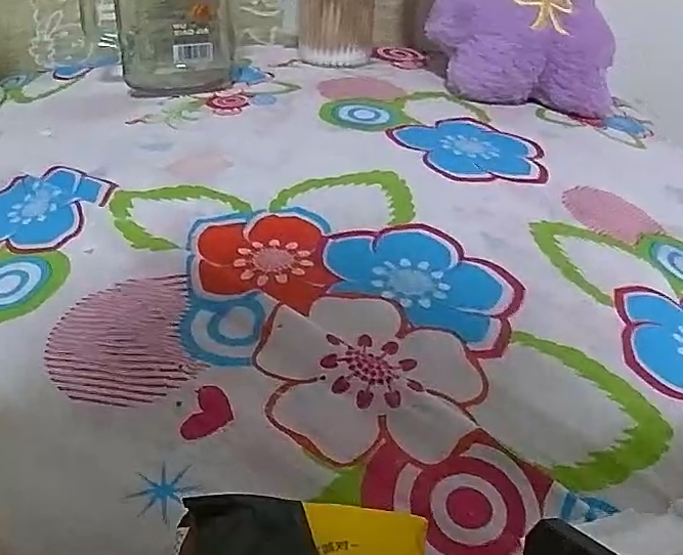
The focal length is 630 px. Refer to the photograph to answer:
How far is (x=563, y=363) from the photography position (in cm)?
18.9

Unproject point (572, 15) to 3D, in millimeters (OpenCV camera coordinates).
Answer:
(155, -190, 388)

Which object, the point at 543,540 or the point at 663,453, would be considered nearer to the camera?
the point at 543,540

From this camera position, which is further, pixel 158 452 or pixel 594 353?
pixel 594 353

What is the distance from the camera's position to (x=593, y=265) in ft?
0.791

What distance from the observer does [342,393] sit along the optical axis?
0.171m

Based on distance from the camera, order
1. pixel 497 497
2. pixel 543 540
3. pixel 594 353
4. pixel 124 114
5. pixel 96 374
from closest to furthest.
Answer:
pixel 543 540 < pixel 497 497 < pixel 96 374 < pixel 594 353 < pixel 124 114

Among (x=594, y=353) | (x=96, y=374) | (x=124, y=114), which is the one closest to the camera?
(x=96, y=374)

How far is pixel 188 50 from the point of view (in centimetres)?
37.3

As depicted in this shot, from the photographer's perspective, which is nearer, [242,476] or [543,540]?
[543,540]

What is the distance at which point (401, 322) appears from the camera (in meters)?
0.199

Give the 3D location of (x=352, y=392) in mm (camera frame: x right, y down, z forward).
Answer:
(3, 32, 171)

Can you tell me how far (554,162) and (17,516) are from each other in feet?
0.990

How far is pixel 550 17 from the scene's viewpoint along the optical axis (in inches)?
15.12

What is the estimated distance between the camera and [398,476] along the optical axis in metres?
0.148

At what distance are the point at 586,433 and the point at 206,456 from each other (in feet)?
0.342

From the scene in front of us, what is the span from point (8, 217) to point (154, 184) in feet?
0.222

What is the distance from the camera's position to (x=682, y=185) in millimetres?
336

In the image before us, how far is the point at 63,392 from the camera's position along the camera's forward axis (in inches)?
6.56

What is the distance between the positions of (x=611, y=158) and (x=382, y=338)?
9.34 inches

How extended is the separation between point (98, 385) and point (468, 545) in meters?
0.111

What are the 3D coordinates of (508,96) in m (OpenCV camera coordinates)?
(0.109, -0.126, 0.401)

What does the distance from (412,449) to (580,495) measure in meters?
0.046
